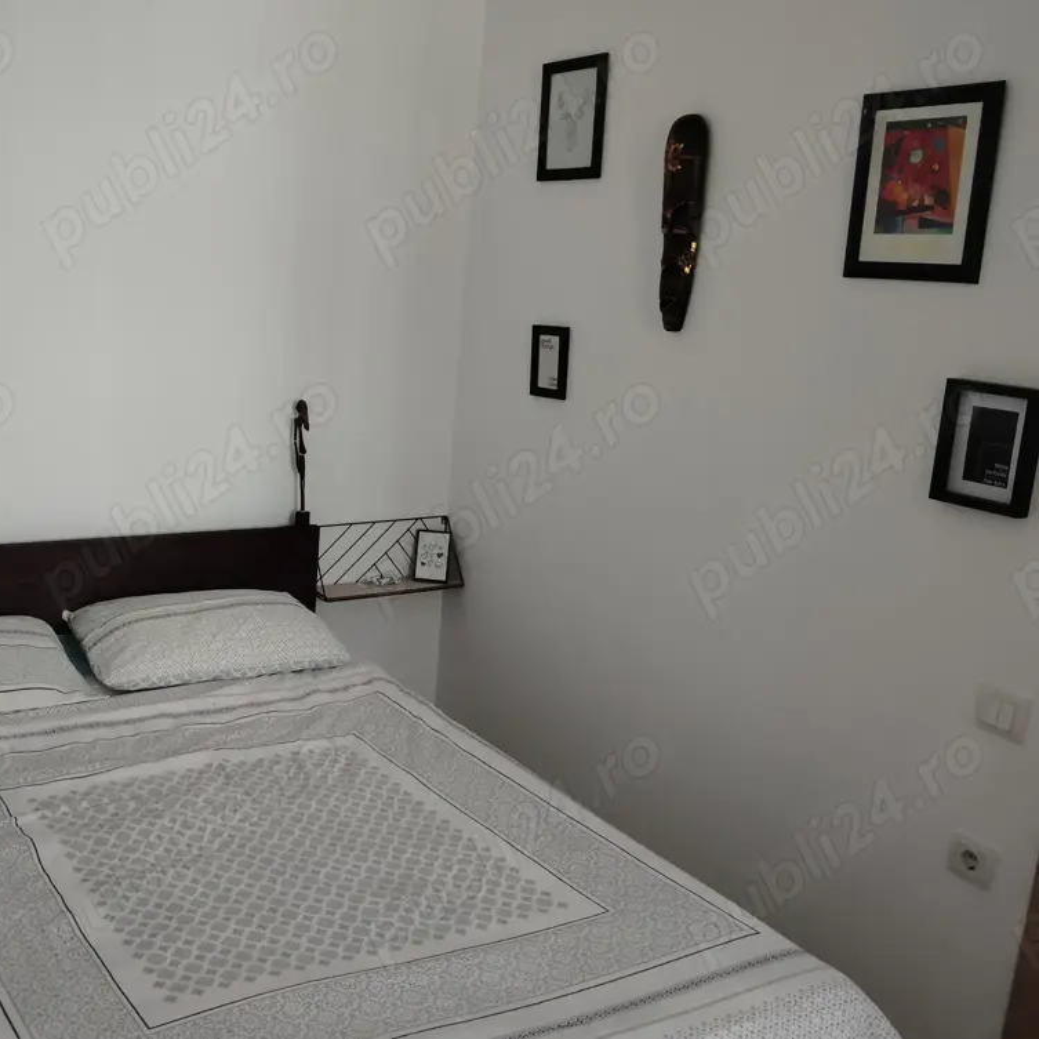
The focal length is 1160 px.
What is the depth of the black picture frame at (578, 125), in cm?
309.0
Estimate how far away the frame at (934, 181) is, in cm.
222.8
